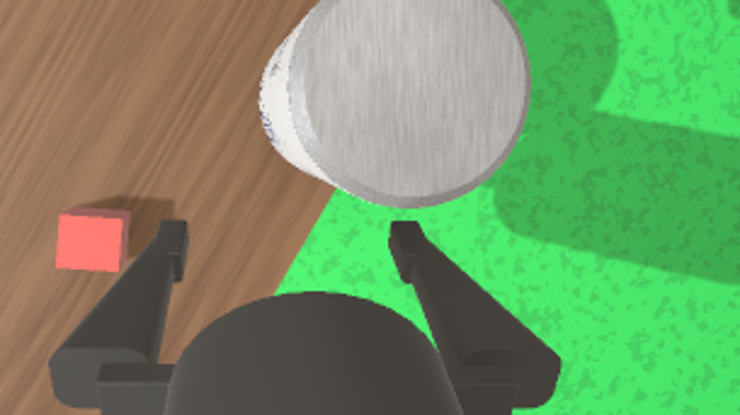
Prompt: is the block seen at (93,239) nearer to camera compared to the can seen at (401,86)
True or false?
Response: False

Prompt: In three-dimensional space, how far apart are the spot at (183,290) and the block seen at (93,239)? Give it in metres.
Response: 0.053 m

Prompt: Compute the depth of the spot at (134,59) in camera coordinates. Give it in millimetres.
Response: 247 mm

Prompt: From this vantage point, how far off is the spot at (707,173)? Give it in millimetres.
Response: 334 mm

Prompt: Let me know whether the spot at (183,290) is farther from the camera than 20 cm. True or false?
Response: True

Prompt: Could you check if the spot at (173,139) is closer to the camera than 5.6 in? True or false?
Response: False

